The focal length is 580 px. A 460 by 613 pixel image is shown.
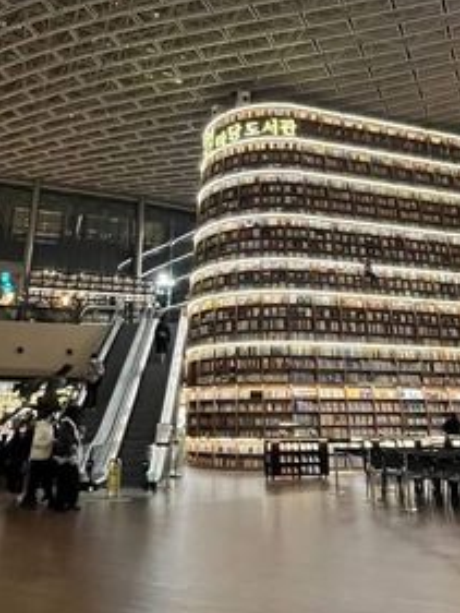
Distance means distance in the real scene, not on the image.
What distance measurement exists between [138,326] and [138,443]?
4124 millimetres

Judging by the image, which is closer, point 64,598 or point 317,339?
point 64,598

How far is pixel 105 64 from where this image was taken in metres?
17.5

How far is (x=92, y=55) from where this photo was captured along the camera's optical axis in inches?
674

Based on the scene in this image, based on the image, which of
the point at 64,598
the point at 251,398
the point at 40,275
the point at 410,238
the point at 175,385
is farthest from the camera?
the point at 40,275

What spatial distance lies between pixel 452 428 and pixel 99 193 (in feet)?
70.9

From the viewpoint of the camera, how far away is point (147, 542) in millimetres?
6103

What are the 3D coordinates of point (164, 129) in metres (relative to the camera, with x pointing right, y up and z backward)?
(-2.59, 7.06, -22.21)

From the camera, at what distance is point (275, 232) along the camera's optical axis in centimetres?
1623

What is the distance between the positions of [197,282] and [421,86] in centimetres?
988

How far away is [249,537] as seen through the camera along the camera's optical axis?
6.43 meters

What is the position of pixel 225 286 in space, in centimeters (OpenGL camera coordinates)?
(-11, 66, -1625)

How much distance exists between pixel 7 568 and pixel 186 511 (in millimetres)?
3324

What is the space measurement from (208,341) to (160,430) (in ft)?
19.1

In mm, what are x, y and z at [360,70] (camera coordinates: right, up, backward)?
(4225, 7617, -17712)

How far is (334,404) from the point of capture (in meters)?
15.4

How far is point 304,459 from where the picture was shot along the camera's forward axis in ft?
43.5

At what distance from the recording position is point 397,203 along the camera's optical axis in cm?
1812

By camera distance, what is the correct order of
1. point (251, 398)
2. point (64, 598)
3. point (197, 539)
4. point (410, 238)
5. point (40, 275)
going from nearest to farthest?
1. point (64, 598)
2. point (197, 539)
3. point (251, 398)
4. point (410, 238)
5. point (40, 275)

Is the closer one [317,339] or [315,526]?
[315,526]

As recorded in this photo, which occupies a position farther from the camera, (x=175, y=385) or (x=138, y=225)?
(x=138, y=225)

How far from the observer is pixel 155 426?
421 inches

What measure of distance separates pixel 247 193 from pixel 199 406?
239 inches
